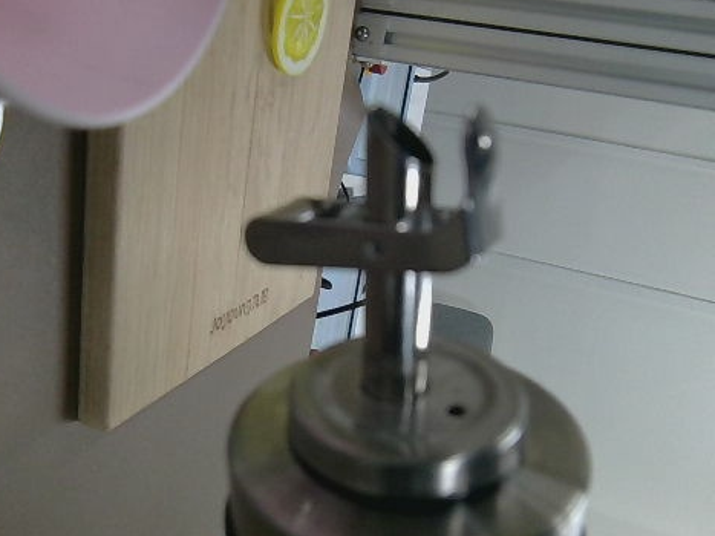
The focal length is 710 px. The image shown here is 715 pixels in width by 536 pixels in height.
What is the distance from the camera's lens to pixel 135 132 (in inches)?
10.87

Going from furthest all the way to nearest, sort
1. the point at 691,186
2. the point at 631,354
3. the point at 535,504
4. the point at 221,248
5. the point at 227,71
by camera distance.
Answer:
the point at 631,354, the point at 691,186, the point at 221,248, the point at 227,71, the point at 535,504

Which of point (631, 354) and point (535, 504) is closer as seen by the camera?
point (535, 504)

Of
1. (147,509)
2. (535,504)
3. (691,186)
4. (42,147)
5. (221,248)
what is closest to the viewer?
(535,504)

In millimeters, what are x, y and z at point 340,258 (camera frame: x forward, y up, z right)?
(160, 2, -4)

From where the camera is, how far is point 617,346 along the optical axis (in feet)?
7.846

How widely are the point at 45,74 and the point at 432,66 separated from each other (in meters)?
0.431

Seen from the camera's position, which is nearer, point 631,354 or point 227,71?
point 227,71

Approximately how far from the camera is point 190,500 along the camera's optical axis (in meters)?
0.443

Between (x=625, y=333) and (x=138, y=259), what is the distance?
2.307 metres

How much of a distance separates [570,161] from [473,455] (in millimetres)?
2296

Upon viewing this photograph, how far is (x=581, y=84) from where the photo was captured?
0.476 meters

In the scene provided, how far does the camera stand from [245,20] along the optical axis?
0.337 meters

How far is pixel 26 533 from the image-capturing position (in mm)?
293

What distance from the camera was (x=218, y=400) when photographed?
17.61 inches

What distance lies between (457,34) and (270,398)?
1.187 ft

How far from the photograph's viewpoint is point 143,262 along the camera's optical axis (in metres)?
0.301

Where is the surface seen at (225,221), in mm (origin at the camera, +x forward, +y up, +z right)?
(363, 24, -68)

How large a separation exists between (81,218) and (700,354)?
2.383 metres

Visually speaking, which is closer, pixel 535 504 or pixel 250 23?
pixel 535 504

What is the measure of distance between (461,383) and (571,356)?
2.388m

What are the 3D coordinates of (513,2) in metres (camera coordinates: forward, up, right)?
(0.473, 0.173, 0.102)

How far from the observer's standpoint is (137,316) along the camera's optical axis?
12.04 inches
